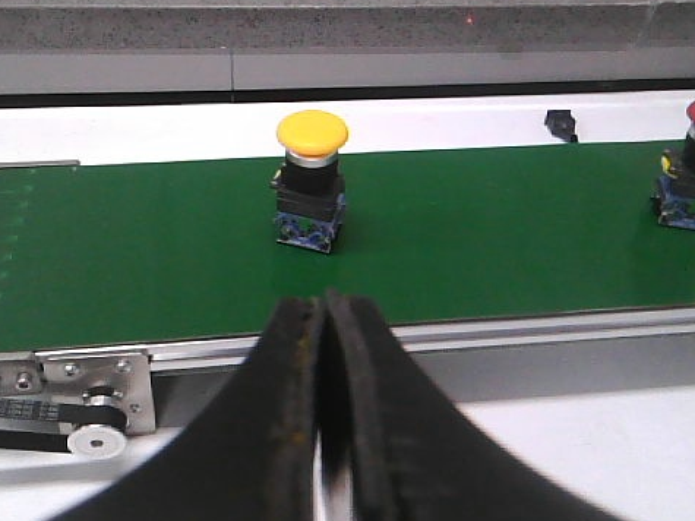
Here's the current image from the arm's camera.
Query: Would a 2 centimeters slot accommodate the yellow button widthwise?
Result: no
